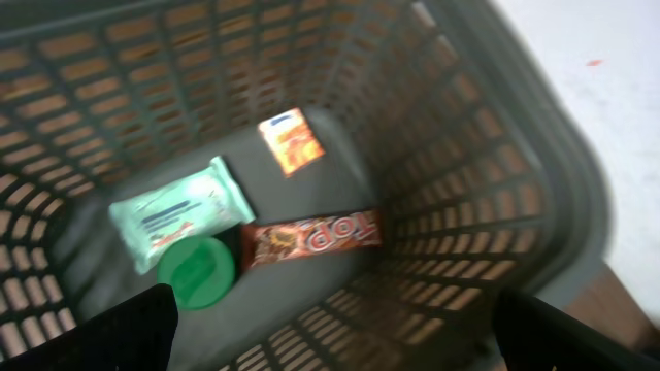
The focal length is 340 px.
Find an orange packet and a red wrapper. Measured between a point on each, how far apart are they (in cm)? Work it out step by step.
Orange packet: pixel (285, 130), depth ≈ 43.4 cm
Red wrapper: pixel (315, 236), depth ≈ 40.3 cm
Difference across the image ≈ 13.9 cm
Depth difference = 43.4 − 40.3 = 3.1 cm
Distance = √(difference across the image² + depth difference²) = √(13.9² + 3.1²) = 14.2 cm
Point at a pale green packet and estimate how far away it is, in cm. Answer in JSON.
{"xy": [196, 206], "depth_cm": 36.8}
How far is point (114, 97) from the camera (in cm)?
25.9
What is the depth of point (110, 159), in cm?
32.6
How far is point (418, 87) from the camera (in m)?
0.320
